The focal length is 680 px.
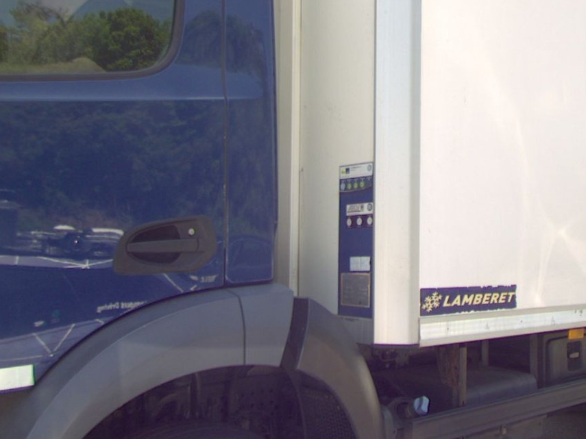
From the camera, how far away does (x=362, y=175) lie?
2.64m

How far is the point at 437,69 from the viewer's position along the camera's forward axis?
2.43 metres

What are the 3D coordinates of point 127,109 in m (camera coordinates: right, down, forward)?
(-0.43, -0.28, 1.87)

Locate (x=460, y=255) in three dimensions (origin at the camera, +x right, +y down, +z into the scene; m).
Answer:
(0.64, 0.13, 2.53)

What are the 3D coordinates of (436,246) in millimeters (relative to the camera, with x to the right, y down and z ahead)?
(522, 93, 2424)

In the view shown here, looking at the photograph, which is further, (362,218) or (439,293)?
(362,218)

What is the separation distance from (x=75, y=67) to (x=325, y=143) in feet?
3.69

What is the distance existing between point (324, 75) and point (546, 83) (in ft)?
3.16

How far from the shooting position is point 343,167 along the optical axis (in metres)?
2.80

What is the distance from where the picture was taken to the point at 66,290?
1.76 m

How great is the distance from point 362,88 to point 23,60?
1.24m

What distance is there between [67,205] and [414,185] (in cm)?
117

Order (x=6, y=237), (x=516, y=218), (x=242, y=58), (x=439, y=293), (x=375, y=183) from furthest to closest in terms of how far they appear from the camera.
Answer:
1. (x=516, y=218)
2. (x=375, y=183)
3. (x=439, y=293)
4. (x=242, y=58)
5. (x=6, y=237)

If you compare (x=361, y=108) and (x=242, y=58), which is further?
(x=361, y=108)

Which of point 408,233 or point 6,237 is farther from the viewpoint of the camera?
point 408,233

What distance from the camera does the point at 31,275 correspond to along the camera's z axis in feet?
5.66

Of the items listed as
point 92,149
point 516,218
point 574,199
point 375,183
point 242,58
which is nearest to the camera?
point 92,149

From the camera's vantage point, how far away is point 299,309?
2860 mm

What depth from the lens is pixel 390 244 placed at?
8.01 ft

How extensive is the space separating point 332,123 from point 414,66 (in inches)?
19.8

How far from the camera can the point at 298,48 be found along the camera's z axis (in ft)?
7.26

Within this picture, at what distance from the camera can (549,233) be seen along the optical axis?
288cm

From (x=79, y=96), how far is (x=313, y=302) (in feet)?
4.37
